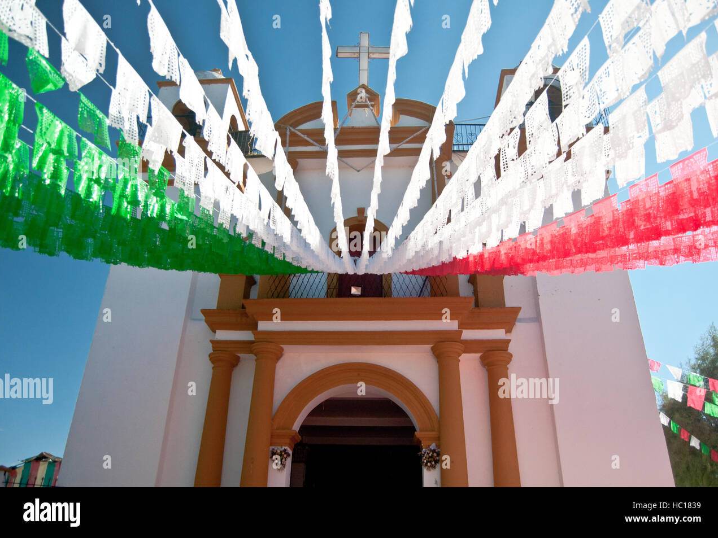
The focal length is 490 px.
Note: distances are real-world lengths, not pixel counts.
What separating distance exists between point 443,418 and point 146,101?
5648mm

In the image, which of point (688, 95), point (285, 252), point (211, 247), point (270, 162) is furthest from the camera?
point (270, 162)

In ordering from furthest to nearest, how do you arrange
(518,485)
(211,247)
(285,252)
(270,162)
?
(270,162)
(518,485)
(285,252)
(211,247)

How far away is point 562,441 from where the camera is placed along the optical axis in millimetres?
6822

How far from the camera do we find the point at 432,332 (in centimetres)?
725

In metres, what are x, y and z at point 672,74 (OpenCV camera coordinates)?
(1.24, -0.77, 1.92)

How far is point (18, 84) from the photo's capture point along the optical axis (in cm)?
240

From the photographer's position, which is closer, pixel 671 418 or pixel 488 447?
pixel 488 447

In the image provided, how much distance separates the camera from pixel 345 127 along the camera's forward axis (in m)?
9.35

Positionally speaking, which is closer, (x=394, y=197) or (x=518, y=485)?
(x=518, y=485)

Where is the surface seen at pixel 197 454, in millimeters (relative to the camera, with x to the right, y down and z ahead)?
(-2411, 2774, 7277)

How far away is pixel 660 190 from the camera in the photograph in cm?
254

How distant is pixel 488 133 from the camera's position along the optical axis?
303cm

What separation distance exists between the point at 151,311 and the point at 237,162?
5.72 m

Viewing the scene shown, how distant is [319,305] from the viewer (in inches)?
296

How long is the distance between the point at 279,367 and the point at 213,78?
6203mm

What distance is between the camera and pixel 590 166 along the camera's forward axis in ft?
8.69

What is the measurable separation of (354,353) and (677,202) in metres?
5.66

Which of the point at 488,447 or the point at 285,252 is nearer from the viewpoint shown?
the point at 285,252

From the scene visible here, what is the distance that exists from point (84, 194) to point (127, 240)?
789mm

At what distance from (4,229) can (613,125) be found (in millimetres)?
3409

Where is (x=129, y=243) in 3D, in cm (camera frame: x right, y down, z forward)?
(-175, -19, 372)

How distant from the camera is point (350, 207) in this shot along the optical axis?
9.01m
